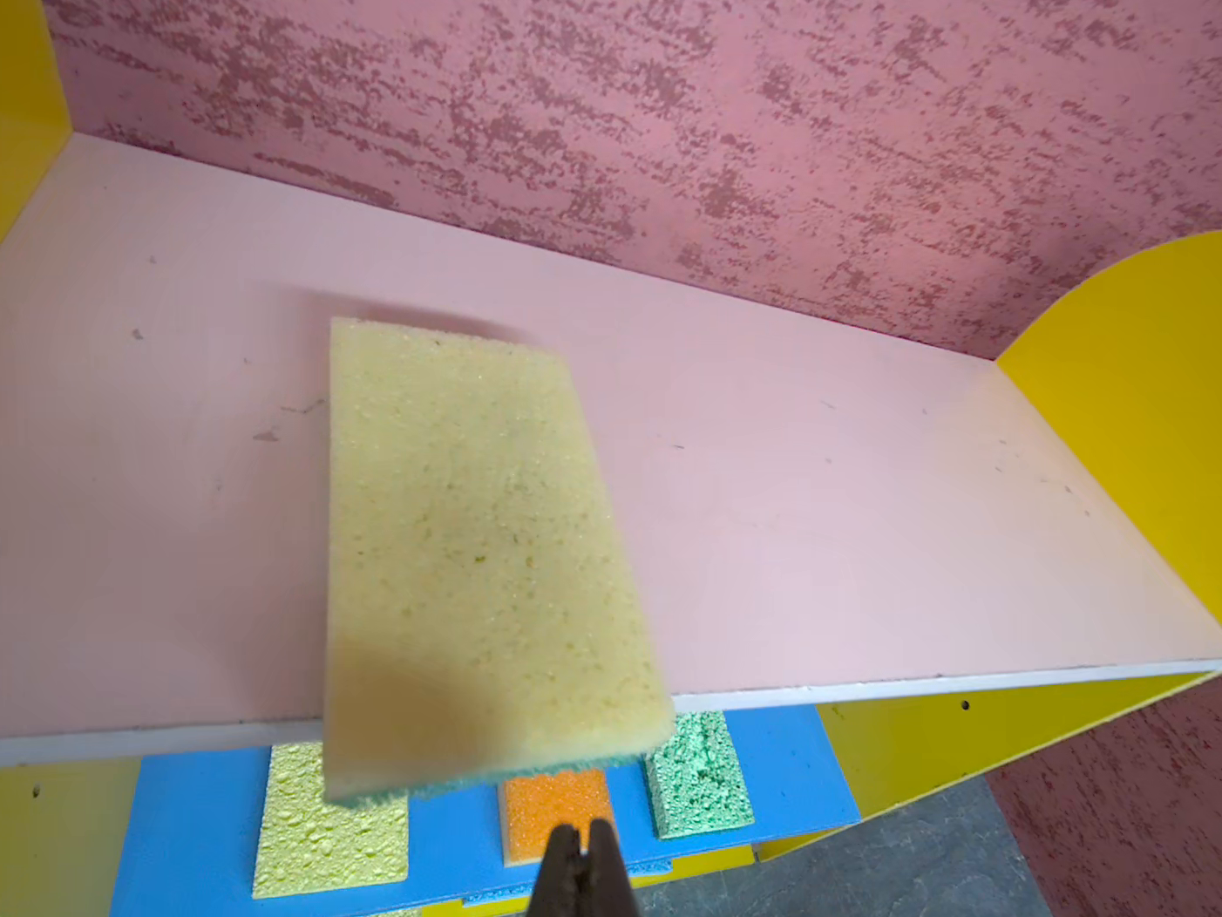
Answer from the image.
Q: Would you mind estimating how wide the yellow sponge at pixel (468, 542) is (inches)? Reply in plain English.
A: The width across the yellow sponge at pixel (468, 542) works out to 2.7 inches.
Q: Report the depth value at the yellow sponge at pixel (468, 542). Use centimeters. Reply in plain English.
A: The z-distance from the camera to the yellow sponge at pixel (468, 542) is 13.2 centimeters.
